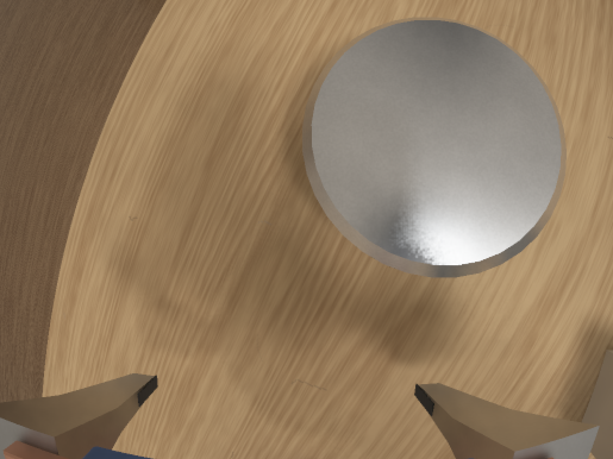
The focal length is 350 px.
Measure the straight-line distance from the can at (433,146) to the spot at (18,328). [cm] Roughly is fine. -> about 191 centimeters
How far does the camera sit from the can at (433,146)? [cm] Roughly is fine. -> about 9 centimeters
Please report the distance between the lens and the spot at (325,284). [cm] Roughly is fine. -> about 14 centimeters
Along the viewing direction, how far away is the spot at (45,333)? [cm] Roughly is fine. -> about 118 centimeters
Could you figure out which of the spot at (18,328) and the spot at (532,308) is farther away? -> the spot at (18,328)
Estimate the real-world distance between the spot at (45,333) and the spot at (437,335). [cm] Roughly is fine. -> about 164 centimeters
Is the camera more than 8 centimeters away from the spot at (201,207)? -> yep
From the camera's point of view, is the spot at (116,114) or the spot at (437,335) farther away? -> the spot at (116,114)
